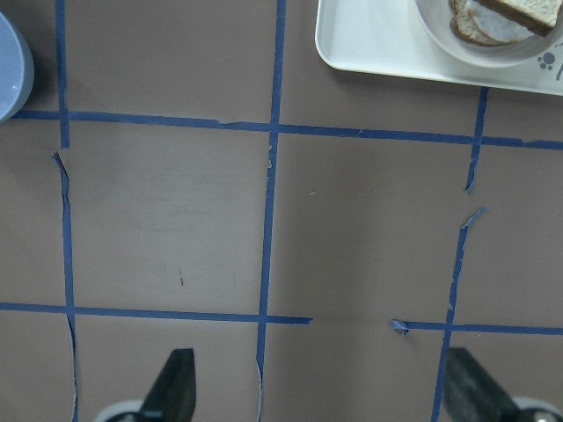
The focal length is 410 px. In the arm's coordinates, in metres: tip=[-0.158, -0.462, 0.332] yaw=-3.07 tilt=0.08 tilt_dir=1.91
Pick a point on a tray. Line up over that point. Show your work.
Tray: pixel (380, 37)
Where the gripper would land: (288, 208)
Offset right in the picture ≈ 0.105 m
Offset up in the picture ≈ 0.194 m
Picture right, in the arm's axes = (cos(yaw), sin(yaw)) = (cos(-3.07), sin(-3.07)) = (-0.997, -0.072)
Picture up, in the arm's axes = (-sin(yaw), cos(yaw)) = (0.072, -0.997)
Move = offset right · picture right + offset up · picture up = 0.105 · (-0.997, -0.072) + 0.194 · (0.072, -0.997) = (-0.091, -0.201) m
Target = tip + move = (-0.158, -0.462) + (-0.091, -0.201) = (-0.249, -0.663) m
Length of the move = √((-0.091)² + (-0.201)²) = 0.221 m
Lined up before moving (within 0.02 m)? 0.221 ≥ 0.02, so no
